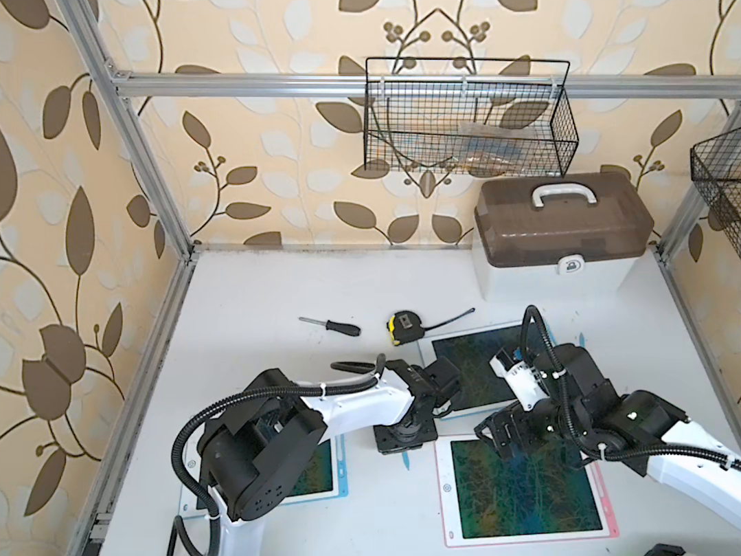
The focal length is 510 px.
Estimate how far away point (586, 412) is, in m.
0.595
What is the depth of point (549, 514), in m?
0.843
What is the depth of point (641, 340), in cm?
105.9
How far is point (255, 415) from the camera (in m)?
0.514
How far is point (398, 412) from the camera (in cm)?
64.9
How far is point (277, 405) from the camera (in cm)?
54.2
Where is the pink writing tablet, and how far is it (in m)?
(540, 492), 0.865 m
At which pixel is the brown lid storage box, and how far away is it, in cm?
(536, 244), 109.2 cm
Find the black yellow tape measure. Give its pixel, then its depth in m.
(404, 326), 1.048 m
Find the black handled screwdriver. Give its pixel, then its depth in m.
(352, 330), 1.061 m
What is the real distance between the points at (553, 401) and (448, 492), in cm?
32.0
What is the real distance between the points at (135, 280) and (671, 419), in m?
1.012
